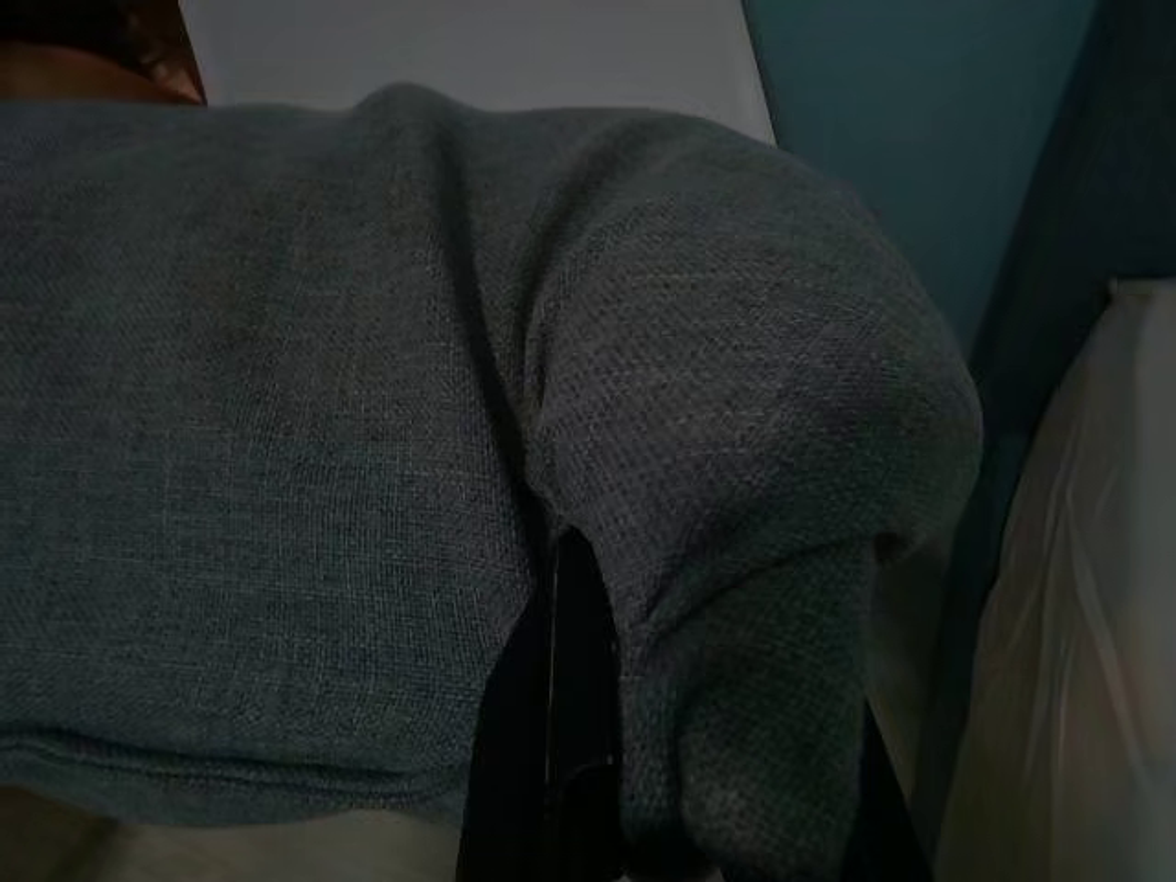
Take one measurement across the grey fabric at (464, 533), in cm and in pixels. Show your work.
True size ≈ 13.0 cm
Opposite edges: (438, 811), (504, 116)
Size in the image = √((504 - 438)² + (811 - 116)²) = 698 px
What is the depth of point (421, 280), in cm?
11.9
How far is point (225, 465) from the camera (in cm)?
10.9
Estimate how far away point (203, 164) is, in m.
0.145
